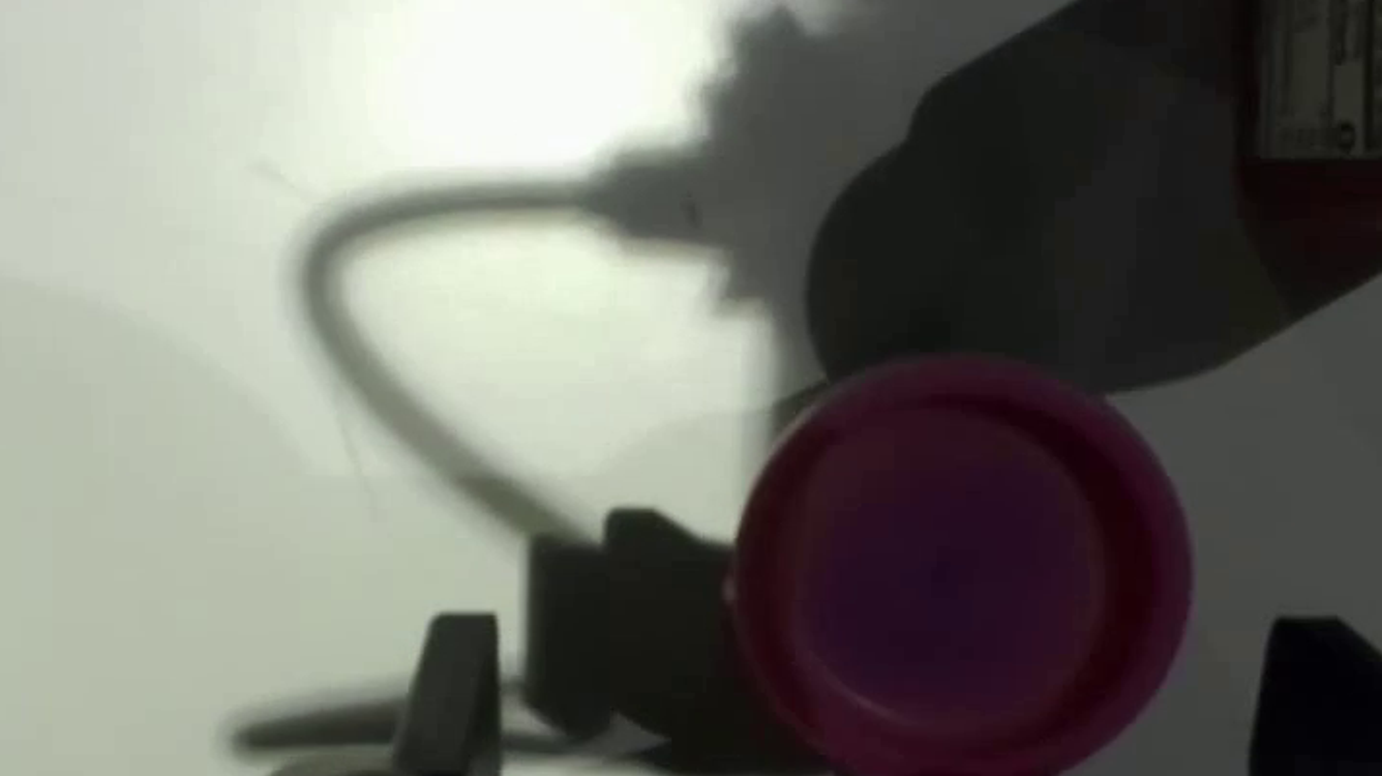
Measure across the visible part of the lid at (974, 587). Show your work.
Actual size: about 5.0 cm
Opposite edges: (757, 488), (1164, 674)
Size in the image = sqrt((1164 - 757)^2 + (674 - 488)^2) = 447 px
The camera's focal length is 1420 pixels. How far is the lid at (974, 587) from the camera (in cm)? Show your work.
Distance = focal length * actual size / size in the image = 1420 * 5.0 / 447 = 15.9 cm
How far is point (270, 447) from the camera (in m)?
0.224
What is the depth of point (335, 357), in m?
0.220
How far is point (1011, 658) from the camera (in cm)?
16.2
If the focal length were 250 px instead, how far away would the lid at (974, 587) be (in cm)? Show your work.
Distance = focal length * actual size / size in the image = 250 * 5.0 / 447 = 2.8 cm
